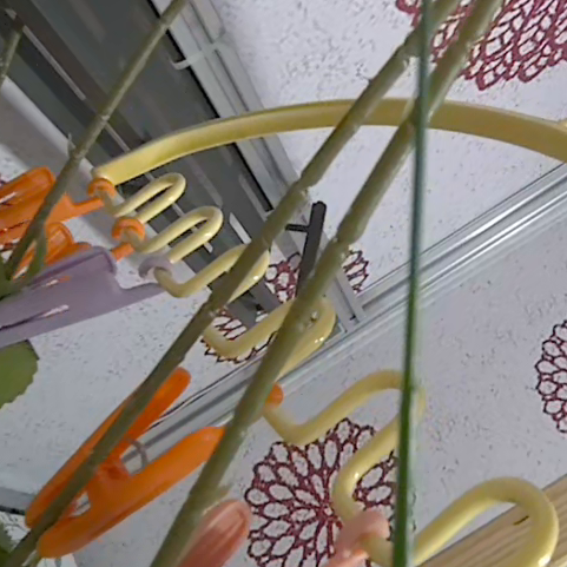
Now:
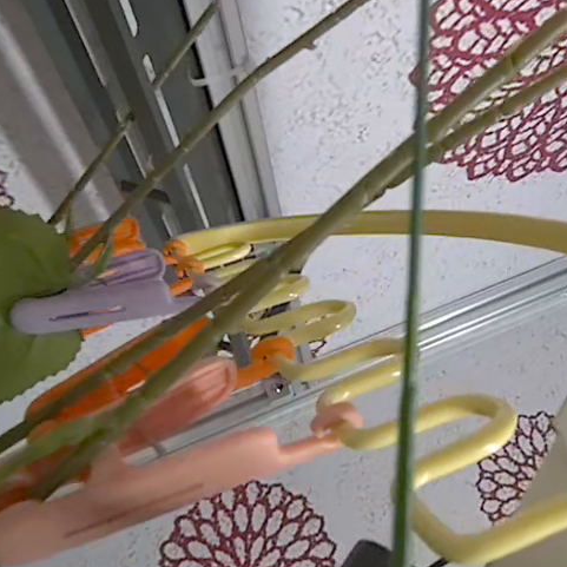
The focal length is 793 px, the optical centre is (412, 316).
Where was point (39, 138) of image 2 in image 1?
[43, 147]
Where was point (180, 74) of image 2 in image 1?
[159, 62]
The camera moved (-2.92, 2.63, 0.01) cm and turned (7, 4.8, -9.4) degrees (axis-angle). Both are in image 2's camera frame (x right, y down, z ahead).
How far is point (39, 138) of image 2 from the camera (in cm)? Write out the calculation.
Same point in image 1: (43, 147)
Lens distortion: small, but non-square pixels can throw off triangulation
Depth by eye ~ 52.5 cm
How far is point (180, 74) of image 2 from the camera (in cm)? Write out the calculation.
Same point in image 1: (159, 62)
Lens distortion: small, but non-square pixels can throw off triangulation
Depth by eye ~ 47.2 cm
